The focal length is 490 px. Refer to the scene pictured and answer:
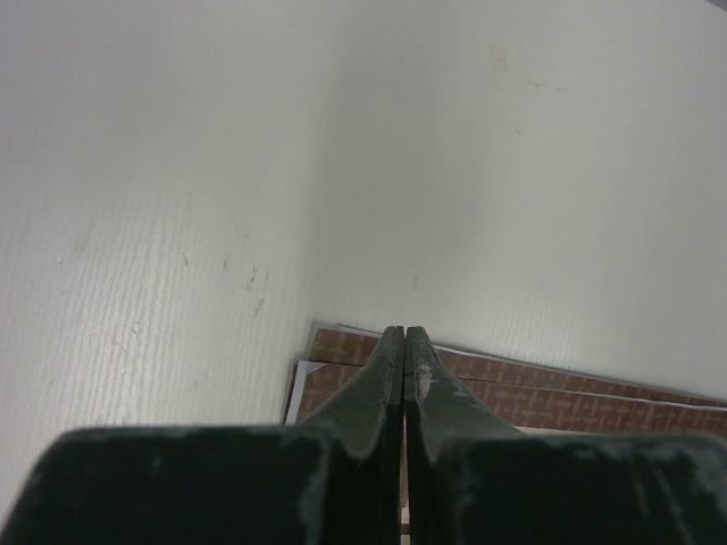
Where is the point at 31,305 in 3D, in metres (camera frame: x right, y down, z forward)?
(-0.157, 0.016, 0.248)

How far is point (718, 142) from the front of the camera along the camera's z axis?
1.059ft

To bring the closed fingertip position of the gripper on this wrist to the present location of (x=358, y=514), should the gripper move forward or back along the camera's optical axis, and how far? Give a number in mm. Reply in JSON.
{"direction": "back", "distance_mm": 99}

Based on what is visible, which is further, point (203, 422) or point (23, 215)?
point (203, 422)

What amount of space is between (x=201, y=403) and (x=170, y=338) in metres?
0.039

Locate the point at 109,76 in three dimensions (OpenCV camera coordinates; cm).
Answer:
(-11.8, -9.2, 24.2)

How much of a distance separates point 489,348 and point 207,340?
16.6 cm

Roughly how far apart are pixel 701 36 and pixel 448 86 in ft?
0.625

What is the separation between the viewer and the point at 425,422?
0.077 meters

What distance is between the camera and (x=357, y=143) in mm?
270

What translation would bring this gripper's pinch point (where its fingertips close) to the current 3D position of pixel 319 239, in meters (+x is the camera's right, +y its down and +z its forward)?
(-0.036, -0.037, 0.125)

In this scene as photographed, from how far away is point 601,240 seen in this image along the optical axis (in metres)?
0.313

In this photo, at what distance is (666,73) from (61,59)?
0.347 m

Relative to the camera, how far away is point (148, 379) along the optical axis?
0.868 feet

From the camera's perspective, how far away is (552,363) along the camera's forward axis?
318 mm

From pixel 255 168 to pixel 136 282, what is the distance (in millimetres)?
82

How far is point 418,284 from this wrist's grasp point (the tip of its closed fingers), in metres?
0.142

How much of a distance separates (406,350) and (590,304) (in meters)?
0.245

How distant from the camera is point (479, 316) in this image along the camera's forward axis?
30.1 cm

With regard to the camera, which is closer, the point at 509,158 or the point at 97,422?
the point at 97,422

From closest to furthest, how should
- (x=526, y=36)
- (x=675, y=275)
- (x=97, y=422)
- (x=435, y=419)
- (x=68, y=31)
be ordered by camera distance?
(x=435, y=419), (x=68, y=31), (x=97, y=422), (x=526, y=36), (x=675, y=275)

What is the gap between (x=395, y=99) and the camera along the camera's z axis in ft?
0.890

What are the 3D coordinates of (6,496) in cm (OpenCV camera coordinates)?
(-17.5, 11.1, 25.8)

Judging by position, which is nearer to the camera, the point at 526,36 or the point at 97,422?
the point at 97,422

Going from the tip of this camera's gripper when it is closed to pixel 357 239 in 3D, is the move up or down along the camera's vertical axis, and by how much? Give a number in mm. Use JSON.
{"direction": "up", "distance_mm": 38}

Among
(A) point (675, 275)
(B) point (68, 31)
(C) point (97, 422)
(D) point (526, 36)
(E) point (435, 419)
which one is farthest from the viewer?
(A) point (675, 275)

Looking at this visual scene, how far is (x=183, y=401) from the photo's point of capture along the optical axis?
0.270m
